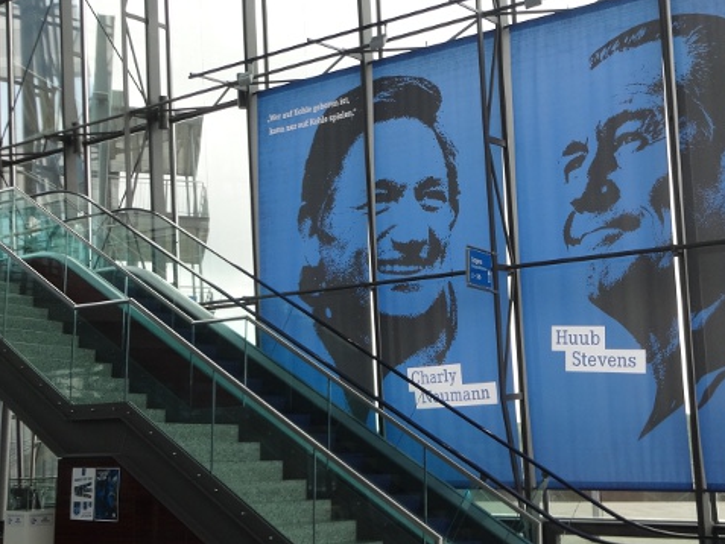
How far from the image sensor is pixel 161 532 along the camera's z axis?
7.63m

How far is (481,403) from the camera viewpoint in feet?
33.4

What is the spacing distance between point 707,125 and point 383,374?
4.34 metres

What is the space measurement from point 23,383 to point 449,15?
227 inches

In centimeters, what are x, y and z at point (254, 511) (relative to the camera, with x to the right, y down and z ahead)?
(-70, 157, 679)

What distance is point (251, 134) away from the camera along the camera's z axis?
12.8 meters

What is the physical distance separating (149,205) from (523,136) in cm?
557

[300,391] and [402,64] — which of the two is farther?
[402,64]

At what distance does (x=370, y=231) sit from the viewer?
1146 cm

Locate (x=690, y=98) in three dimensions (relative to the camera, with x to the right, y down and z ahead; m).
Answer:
(2.99, -1.59, 9.05)

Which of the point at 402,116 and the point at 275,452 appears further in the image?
the point at 402,116

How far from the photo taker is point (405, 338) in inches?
433

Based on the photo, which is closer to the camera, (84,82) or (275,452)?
(275,452)

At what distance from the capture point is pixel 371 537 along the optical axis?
6.47m

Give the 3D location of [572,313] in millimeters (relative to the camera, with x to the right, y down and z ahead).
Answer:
(2008, 400, 9604)

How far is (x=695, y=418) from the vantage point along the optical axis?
8709 mm

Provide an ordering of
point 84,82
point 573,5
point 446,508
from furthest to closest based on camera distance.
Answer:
point 84,82, point 573,5, point 446,508

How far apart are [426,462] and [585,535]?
1.29 metres

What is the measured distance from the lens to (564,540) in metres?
7.48

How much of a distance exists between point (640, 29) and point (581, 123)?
104 cm

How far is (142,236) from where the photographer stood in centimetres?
1095

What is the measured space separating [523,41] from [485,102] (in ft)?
2.36

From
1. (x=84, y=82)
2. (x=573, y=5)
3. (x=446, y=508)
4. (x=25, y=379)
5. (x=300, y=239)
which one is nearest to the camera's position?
(x=446, y=508)
